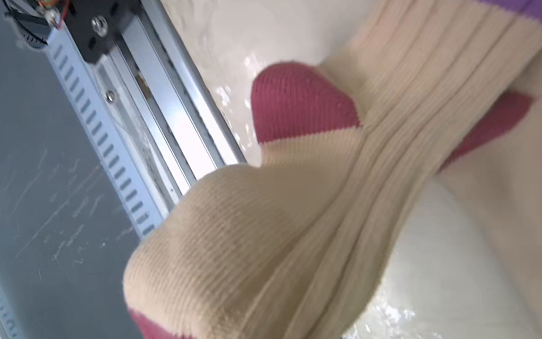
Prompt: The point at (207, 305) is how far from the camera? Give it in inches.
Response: I'd estimate 2.9in.

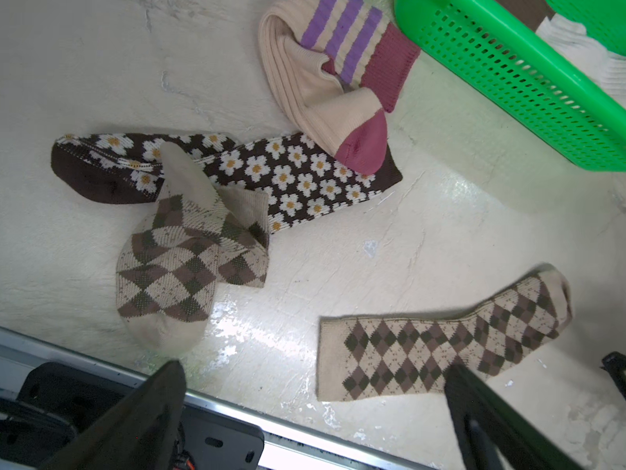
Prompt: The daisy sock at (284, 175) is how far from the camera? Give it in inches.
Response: I'd estimate 9.0in.

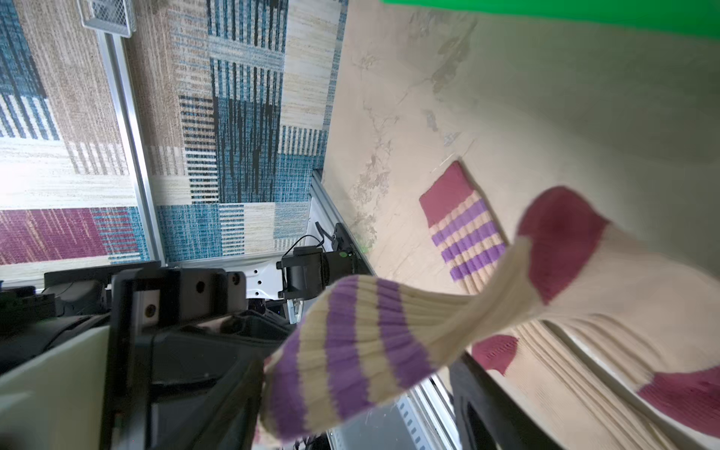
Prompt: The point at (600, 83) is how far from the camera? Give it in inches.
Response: I'd estimate 6.9in.

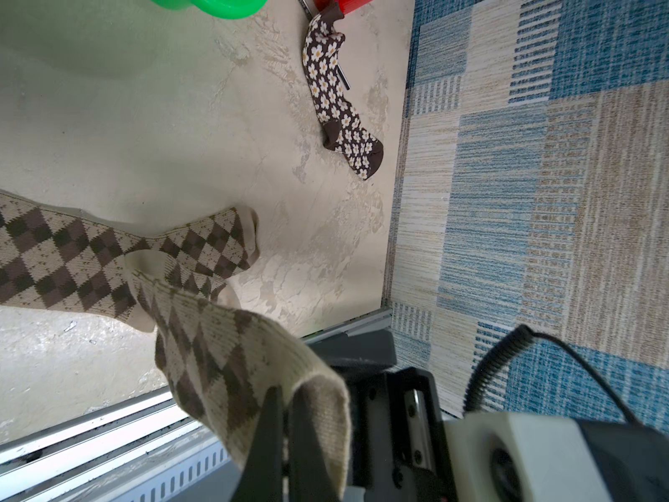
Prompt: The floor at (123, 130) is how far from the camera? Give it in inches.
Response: I'd estimate 8.8in.

